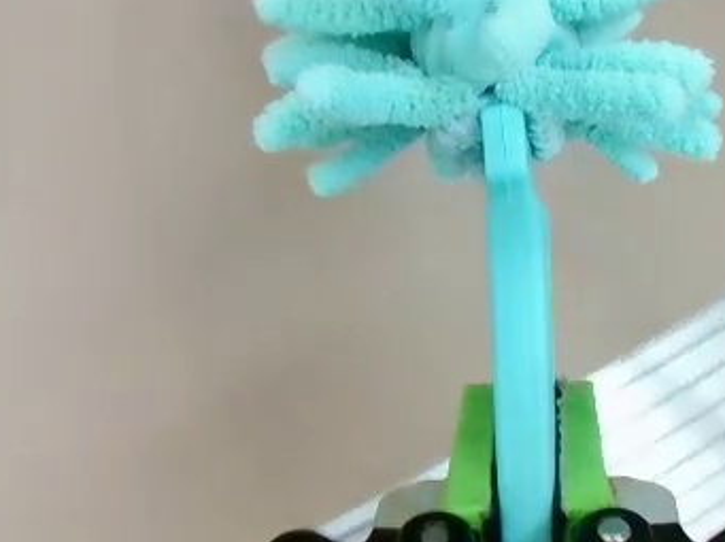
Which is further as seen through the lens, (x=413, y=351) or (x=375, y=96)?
(x=413, y=351)

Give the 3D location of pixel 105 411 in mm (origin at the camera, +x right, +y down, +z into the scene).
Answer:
(-146, 79, 415)

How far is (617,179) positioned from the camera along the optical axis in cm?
42.6

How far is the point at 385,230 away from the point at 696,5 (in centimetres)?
23.4

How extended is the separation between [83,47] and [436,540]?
367 millimetres

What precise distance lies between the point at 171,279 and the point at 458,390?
0.170 metres

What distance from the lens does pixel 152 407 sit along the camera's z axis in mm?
417

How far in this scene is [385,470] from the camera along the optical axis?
0.432 metres

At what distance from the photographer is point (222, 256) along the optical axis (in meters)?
0.412

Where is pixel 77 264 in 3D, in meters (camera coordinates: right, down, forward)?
(-0.157, -0.002, 0.405)

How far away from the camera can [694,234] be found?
1.423 ft

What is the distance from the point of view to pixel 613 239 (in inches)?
16.91

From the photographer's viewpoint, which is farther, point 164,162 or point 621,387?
point 621,387

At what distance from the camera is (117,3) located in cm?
39.0

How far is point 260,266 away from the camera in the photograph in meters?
0.414

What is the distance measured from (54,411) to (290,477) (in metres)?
0.140

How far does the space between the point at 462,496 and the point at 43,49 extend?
1.210 ft

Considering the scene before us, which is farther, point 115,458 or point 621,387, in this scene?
point 621,387

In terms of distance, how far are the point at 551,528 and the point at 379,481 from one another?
330 millimetres

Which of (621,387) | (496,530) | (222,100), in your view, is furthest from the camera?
(621,387)

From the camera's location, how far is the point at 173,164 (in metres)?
0.404

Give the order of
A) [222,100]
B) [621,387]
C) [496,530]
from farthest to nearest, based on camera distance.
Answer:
1. [621,387]
2. [222,100]
3. [496,530]

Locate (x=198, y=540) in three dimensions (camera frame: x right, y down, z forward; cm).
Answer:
(-9.8, 15.7, 42.7)
